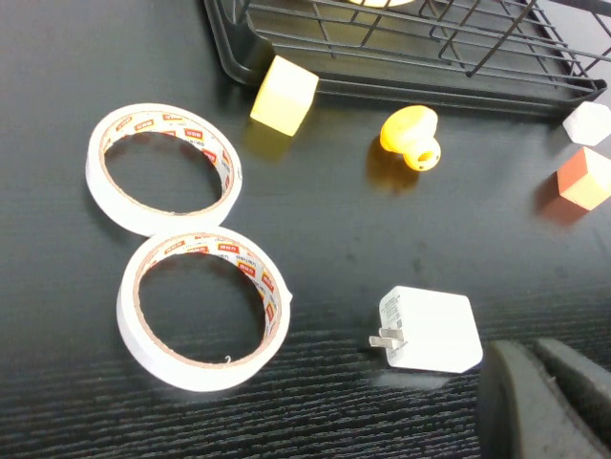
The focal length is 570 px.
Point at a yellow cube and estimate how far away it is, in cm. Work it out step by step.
Pixel: (284, 96)
Edges: (270, 126), (299, 67)
Span in the image = √((299 - 270)² + (126 - 67)²) = 66 px
Physical span ≈ 5.0 cm
Depth = focal length × physical span / span in the image = 570 × 5.0 / 66 = 43.2 cm
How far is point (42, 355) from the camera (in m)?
0.295
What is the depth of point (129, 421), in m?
0.294
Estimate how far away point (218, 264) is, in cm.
36.5
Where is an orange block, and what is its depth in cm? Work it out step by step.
Pixel: (584, 177)
Edges: (573, 203), (599, 154)
Span in the image = √((599 - 573)² + (203 - 154)²) = 55 px
Physical span ≈ 5.4 cm
Depth = focal length × physical span / span in the image = 570 × 5.4 / 55 = 56.0 cm
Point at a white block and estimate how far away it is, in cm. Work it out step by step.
Pixel: (586, 124)
Edges: (577, 108), (601, 138)
Span in the image = √((601 - 577)² + (138 - 108)²) = 38 px
Physical span ≈ 4.3 cm
Depth = focal length × physical span / span in the image = 570 × 4.3 / 38 = 64.5 cm
